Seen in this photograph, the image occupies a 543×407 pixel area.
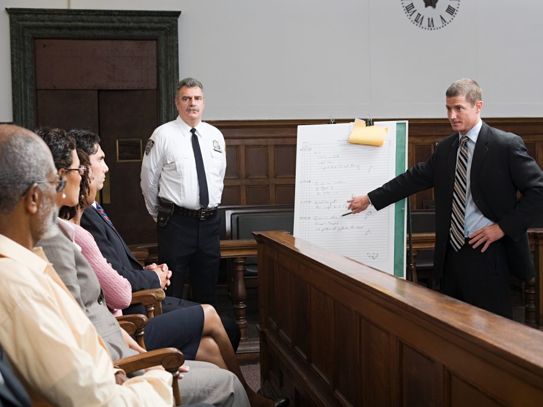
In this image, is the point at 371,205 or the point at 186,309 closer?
the point at 186,309

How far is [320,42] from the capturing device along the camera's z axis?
7.25 meters

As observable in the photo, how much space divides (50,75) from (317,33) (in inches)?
125

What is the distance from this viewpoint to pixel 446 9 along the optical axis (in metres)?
7.37

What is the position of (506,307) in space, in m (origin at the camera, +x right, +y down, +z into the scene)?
(1.14, 0.50, 2.89)

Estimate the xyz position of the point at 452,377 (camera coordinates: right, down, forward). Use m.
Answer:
(0.44, 0.42, 1.44)

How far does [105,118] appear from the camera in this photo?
714 cm

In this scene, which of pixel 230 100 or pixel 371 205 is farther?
pixel 230 100

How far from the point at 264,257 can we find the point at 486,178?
1305 mm

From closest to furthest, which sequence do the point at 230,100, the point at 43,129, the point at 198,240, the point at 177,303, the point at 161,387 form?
the point at 161,387 < the point at 43,129 < the point at 177,303 < the point at 198,240 < the point at 230,100

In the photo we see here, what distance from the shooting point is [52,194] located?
1.31 metres

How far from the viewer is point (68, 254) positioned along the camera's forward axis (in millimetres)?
1923

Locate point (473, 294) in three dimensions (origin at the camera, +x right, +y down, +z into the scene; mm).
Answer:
(986, 442, 2899)

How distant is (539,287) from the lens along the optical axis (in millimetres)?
4164

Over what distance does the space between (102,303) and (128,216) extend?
5.11 m

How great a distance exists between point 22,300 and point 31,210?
0.20 metres

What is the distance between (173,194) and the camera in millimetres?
4164

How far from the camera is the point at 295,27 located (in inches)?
284

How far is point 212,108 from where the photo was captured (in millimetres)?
7165

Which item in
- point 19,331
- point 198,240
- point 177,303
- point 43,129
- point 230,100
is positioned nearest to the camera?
point 19,331

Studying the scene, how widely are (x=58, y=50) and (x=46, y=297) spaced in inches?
250

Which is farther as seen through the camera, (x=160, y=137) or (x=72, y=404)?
(x=160, y=137)

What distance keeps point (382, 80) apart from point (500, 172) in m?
4.68
